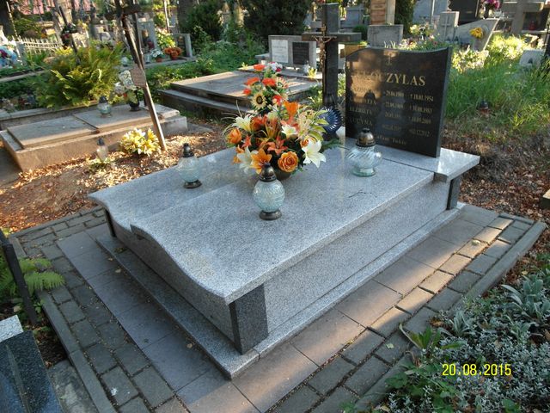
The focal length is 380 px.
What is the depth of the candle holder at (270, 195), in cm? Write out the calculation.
Edge pixels: (262, 168), (279, 217)
Physical span ≈ 25.2 cm
Span in the image = √((279 - 262)² + (217 - 168)²) = 52 px
Distance = focal length · physical span / span in the image = 380 · 25.2 / 52 = 184.2 cm
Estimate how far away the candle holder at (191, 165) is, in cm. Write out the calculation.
Edge pixels: (185, 143), (191, 188)
Physical span ≈ 27.2 cm
Span in the image = √((191 - 185)² + (188 - 143)²) = 45 px
Distance = focal length · physical span / span in the image = 380 · 27.2 / 45 = 229.7 cm
